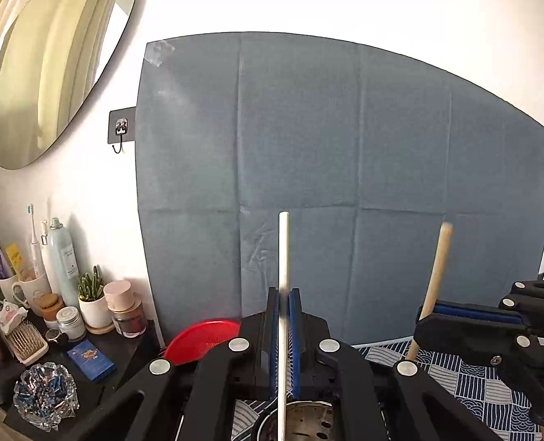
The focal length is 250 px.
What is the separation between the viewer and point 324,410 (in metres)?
0.201

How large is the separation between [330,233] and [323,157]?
5.05 inches

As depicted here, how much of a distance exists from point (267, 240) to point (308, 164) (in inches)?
5.57

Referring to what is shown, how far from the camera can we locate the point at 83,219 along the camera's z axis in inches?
15.81

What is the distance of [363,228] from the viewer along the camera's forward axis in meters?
0.420

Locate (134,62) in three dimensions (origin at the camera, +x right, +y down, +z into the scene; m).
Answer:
(-0.249, -0.287, 0.341)

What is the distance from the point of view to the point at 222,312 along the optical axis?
17.86 inches

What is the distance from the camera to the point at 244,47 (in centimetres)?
34.7

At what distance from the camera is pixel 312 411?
201 mm

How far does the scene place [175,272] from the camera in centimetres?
43.3

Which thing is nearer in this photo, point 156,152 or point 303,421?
point 303,421

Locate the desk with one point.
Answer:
(487, 401)

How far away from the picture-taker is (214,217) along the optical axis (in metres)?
0.410

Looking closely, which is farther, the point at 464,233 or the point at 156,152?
the point at 464,233

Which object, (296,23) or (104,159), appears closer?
(296,23)

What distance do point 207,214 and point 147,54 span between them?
1.038ft

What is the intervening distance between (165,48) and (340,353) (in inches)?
19.05

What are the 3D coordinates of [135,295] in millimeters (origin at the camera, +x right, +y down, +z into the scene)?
(-270, 143, 429)
